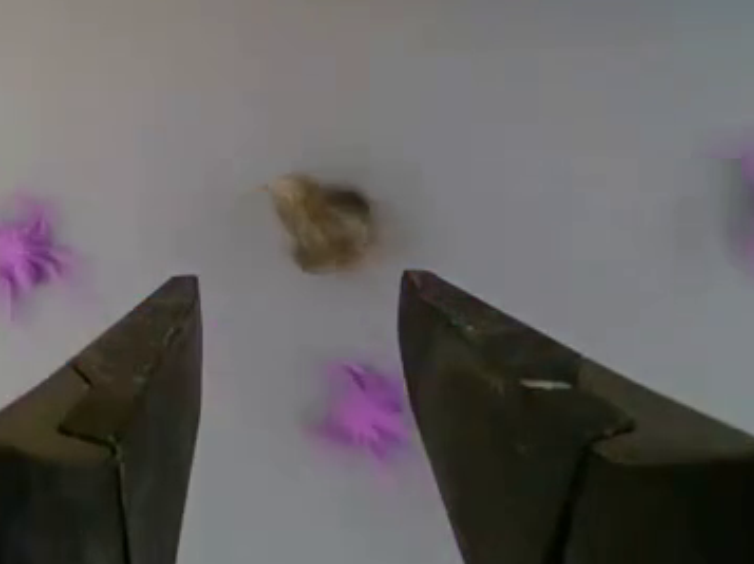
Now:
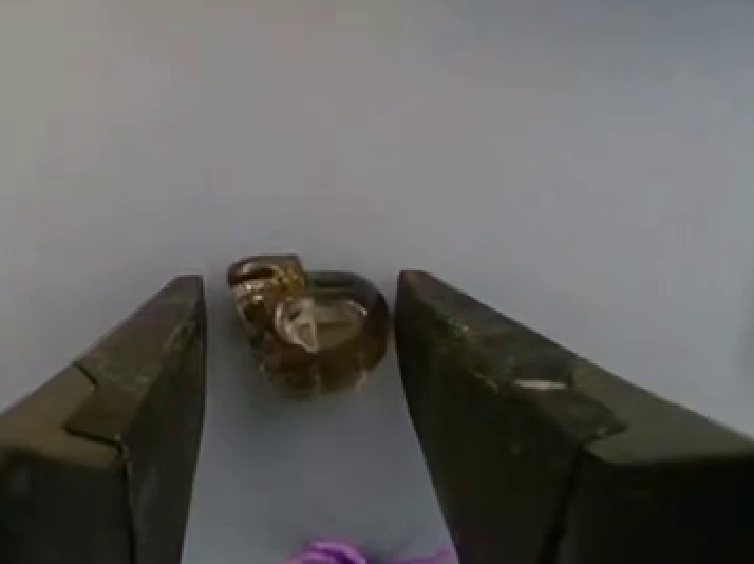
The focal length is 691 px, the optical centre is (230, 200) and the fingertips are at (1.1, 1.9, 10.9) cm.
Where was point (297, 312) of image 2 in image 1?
[309, 215]
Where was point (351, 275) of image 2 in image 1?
[354, 190]
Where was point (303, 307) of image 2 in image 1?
[313, 212]
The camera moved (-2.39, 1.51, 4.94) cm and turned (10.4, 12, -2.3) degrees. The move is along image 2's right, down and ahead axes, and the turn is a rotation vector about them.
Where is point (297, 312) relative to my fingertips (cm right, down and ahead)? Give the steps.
Same point in image 1: (309, 215)
Lens distortion: small
Without the rotation = (309, 215) rotated by (-10.4, -12, 2.3) degrees = (160, 343)
Parallax in x = 160 − 297 = -137 px
Pixels from centre = 160 − 230 = -70 px
Depth = (focal length × move right − pixels from centre × move ahead) ÷ parallax = (691 × (-2.39) − (-70) × 4.94) ÷ (-137) = (-1651.49 − (-345.8)) ÷ (-137) = -1305.69 ÷ (-137) = 9.5 cm
Right of the camera = (x − centre x) × depth ÷ focal length = (297 − 230) × 9.5 ÷ 691 = 0.9 cm
Down from the camera = (y − centre y) × depth ÷ focal length = (312 − 200) × 9.5 ÷ 691 = 1.5 cm
Offset = (right, down, depth) − fingertips = (0.9, 1.5, 9.5) − (1.1, 1.9, 10.9) = (-0.2, -0.4, -1.4) cm
Would the fingertips close on that exact spot? yes
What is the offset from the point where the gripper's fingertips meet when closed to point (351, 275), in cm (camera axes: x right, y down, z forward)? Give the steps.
Same point in image 1: (354, 190)
Lens distortion: small
Without the rotation = (354, 190) rotated by (-10.4, -12, 2.3) degrees = (206, 318)
Parallax in x = 206 − 351 = -145 px
Pixels from centre = 206 − 230 = -24 px
Depth = (focal length × move right − pixels from centre × move ahead) ÷ parallax = (691 × (-2.39) − (-24) × 4.94) ÷ (-145) = (-1651.49 − (-118.56)) ÷ (-145) = -1532.93 ÷ (-145) = 10.6 cm
Right of the camera = (x − centre x) × depth ÷ focal length = (351 − 230) × 10.6 ÷ 691 = 1.9 cm
Down from the camera = (y − centre y) × depth ÷ focal length = (275 − 200) × 10.6 ÷ 691 = 1.2 cm
Offset = (right, down, depth) − fingertips = (1.9, 1.2, 10.6) − (1.1, 1.9, 10.9) = (0.8, -0.7, -0.3) cm
Would the fingertips close on that exact spot? yes
